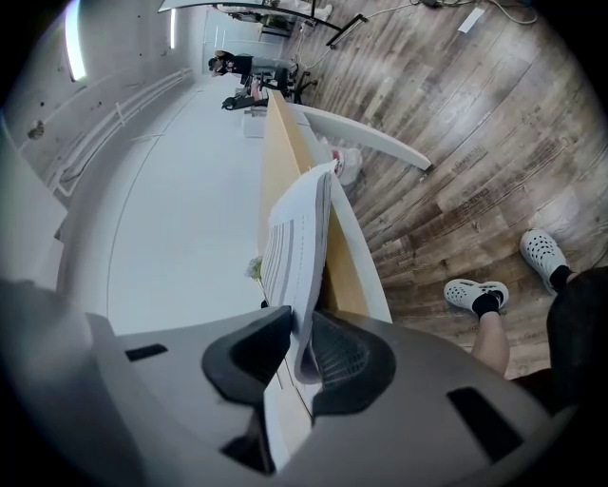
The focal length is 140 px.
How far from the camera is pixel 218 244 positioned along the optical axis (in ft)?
3.45

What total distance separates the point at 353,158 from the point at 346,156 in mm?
60

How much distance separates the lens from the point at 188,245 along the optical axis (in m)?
0.97

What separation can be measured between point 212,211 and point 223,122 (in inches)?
73.66

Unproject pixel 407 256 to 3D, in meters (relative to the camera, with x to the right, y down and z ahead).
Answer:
(0.603, 0.100, 0.736)

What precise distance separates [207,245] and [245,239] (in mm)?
313

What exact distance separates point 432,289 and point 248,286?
1168 millimetres

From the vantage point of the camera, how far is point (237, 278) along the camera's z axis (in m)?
0.99

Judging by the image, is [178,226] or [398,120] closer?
[398,120]

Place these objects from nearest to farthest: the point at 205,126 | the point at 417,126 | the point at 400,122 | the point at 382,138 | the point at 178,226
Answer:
the point at 382,138, the point at 417,126, the point at 400,122, the point at 178,226, the point at 205,126

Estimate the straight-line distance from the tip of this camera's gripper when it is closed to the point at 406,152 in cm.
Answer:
66.7

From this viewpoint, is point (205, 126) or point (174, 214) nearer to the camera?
point (174, 214)

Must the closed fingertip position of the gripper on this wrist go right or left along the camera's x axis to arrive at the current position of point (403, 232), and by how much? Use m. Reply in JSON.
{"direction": "right", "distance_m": 0.590}

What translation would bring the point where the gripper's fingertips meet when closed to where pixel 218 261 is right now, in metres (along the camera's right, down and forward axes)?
(-0.654, 0.114, 0.892)

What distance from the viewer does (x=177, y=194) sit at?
1103 millimetres

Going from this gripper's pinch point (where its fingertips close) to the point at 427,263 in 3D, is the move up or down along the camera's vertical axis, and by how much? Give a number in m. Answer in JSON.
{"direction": "down", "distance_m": 0.077}

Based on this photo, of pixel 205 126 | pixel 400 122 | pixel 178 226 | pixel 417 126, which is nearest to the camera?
pixel 417 126

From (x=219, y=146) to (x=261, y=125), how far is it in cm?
65.6

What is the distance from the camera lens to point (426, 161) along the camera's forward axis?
505 millimetres

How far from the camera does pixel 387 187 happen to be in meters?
0.81

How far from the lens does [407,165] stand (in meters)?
0.65

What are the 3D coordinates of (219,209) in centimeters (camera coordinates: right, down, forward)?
(-76.3, -26.8, 117.7)

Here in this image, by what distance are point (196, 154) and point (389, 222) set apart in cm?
216.1

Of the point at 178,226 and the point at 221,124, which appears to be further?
the point at 221,124

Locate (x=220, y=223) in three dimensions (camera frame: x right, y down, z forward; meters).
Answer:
(-0.717, -0.140, 1.131)

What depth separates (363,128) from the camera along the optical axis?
1.155ft

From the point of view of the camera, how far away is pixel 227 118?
6.120 feet
